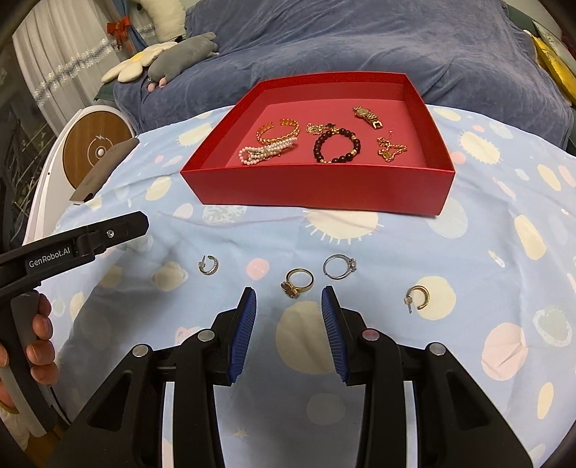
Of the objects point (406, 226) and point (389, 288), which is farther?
point (406, 226)

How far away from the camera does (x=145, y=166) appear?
1.119 feet

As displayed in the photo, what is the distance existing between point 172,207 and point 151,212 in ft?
0.118

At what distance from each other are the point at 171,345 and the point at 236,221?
0.417 ft

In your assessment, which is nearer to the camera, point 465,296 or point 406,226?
point 465,296

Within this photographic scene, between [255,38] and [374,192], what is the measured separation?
1.226 metres

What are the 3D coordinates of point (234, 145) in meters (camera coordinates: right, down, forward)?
(-0.071, -0.117, 0.279)

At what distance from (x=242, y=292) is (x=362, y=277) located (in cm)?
9.0

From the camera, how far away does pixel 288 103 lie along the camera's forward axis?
1.101 ft

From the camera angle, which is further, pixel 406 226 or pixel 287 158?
pixel 287 158

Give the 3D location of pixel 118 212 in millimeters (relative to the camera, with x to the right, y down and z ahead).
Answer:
(-264, -34, 282)

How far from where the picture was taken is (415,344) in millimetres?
118

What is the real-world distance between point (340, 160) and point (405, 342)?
0.177m

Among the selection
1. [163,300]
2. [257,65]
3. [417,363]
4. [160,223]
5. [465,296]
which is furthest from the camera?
[257,65]

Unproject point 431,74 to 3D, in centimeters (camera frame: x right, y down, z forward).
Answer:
(45.4, -50.4, 47.8)

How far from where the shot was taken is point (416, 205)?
16.0 centimetres

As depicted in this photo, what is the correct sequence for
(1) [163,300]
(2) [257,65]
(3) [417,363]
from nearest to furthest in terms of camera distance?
(3) [417,363]
(1) [163,300]
(2) [257,65]

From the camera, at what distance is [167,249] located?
207 mm

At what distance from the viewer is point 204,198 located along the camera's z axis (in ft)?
0.742

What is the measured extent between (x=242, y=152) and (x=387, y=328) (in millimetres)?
228

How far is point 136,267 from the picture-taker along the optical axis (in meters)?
0.204

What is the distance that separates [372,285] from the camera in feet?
0.491

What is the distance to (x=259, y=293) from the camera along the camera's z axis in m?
0.165
